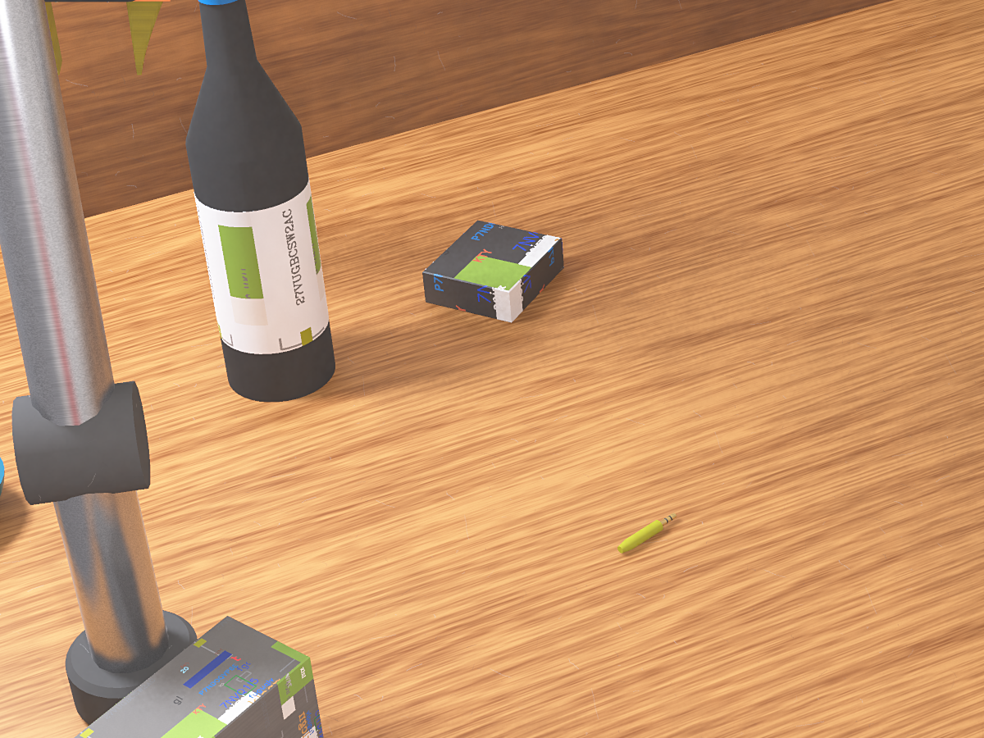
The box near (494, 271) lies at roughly 1.451 meters from the camera.
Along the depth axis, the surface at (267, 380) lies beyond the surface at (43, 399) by 0.351 meters.
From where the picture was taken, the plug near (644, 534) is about 1.221 meters away.
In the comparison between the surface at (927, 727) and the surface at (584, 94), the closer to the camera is the surface at (927, 727).
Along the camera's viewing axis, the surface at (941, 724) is 1.079 meters out.
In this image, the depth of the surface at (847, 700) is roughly 1.099 meters.
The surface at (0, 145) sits 0.972 meters from the camera.
